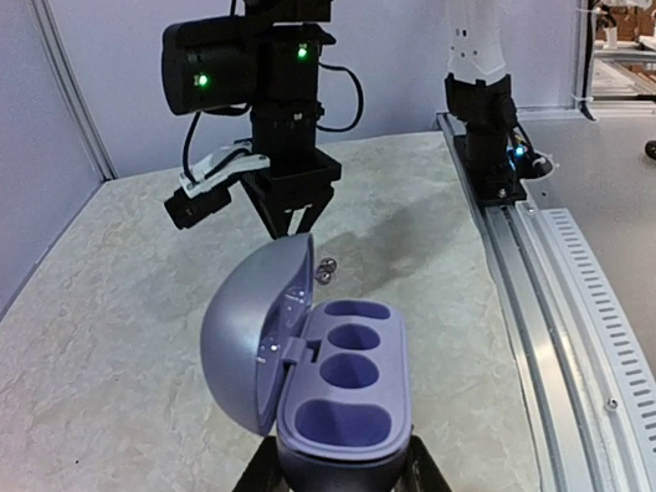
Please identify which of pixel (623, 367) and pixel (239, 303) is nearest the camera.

pixel (239, 303)

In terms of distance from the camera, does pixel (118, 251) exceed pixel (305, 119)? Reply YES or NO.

YES

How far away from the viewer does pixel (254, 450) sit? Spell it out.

thirty-three centimetres

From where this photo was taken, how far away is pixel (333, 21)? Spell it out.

sixty-seven centimetres

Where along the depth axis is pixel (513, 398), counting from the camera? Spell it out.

thirty-two centimetres

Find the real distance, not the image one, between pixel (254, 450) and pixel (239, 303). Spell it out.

thirty centimetres

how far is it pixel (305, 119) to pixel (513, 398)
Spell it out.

twenty-nine centimetres

